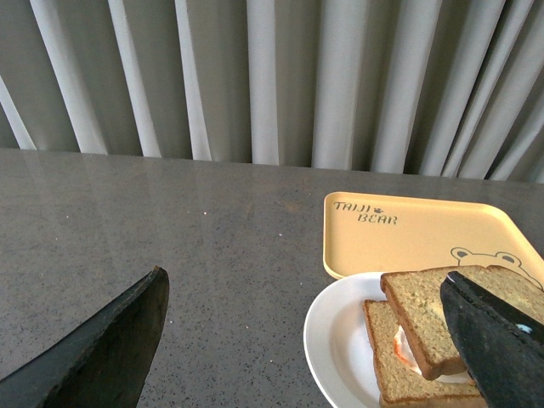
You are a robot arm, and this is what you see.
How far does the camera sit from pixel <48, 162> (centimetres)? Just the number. 74.9
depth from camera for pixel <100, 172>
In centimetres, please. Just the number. 70.6
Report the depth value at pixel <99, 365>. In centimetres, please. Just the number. 6.7
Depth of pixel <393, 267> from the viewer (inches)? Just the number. 18.3
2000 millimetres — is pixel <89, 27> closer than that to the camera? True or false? true
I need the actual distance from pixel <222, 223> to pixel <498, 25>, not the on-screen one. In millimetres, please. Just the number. 545
